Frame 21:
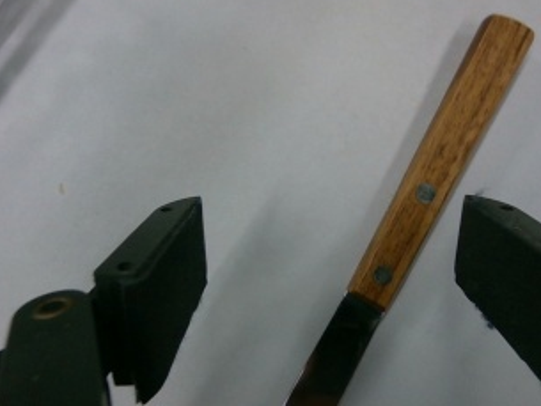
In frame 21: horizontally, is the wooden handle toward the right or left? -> Right
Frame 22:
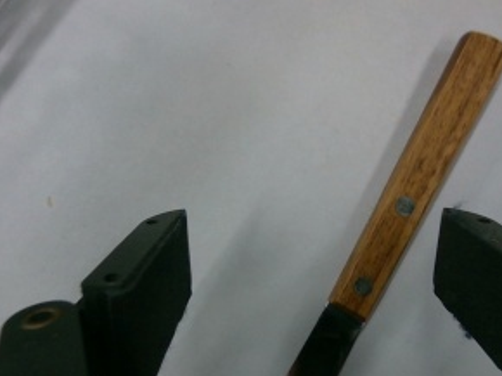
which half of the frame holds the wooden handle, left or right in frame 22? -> Right
